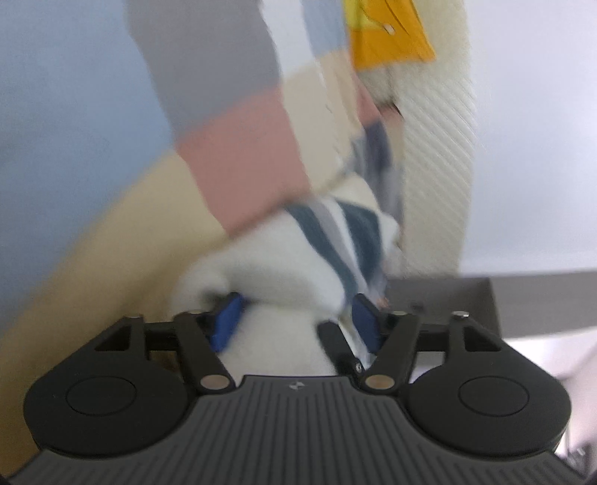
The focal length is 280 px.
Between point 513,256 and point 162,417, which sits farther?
point 513,256

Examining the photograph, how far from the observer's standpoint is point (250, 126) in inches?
8.90

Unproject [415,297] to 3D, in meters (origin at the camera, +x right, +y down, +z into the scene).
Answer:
(0.778, 0.425, 1.743)

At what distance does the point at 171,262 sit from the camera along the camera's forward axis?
141 millimetres

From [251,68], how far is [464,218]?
1.387m

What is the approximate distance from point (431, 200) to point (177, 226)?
4.294 feet

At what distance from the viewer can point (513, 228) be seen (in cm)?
129.8

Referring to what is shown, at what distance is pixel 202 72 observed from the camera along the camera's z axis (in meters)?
0.162

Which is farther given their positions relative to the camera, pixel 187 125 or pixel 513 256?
pixel 513 256

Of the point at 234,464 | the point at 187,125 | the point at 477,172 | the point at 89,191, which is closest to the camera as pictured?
the point at 234,464

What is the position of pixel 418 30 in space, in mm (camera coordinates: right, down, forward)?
(414, -706, 714)

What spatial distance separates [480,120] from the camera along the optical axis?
39.43 inches

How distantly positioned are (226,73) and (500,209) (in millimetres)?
1579

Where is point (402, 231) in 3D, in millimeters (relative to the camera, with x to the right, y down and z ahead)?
(529, -18, 1372)

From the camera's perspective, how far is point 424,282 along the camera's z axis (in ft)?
5.362

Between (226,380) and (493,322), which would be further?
(493,322)

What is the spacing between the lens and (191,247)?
158 mm

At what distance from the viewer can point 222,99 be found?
186mm

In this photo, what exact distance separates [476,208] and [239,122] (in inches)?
57.59

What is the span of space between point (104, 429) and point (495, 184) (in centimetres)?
157.9

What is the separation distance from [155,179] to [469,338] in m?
0.157

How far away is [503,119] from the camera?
38.01 inches

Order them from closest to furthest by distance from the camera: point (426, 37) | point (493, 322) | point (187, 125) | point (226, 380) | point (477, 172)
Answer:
1. point (226, 380)
2. point (187, 125)
3. point (426, 37)
4. point (477, 172)
5. point (493, 322)
